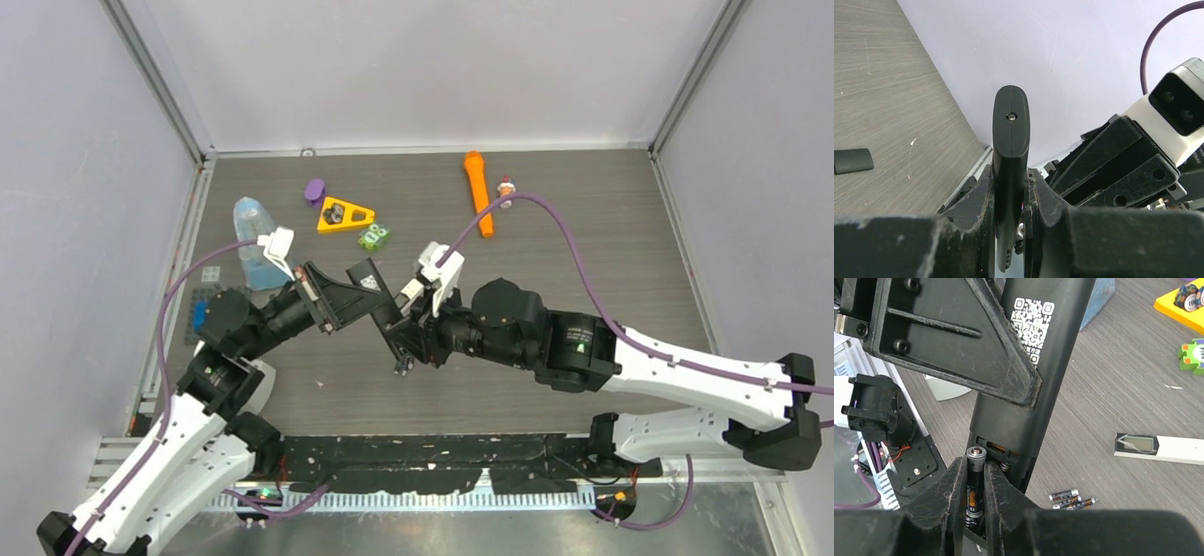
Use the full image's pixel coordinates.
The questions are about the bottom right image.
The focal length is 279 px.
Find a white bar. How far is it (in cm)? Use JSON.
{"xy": [1195, 451], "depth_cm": 36.7}
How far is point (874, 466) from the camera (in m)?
0.52
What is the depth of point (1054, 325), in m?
0.12
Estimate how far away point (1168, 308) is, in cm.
46.6
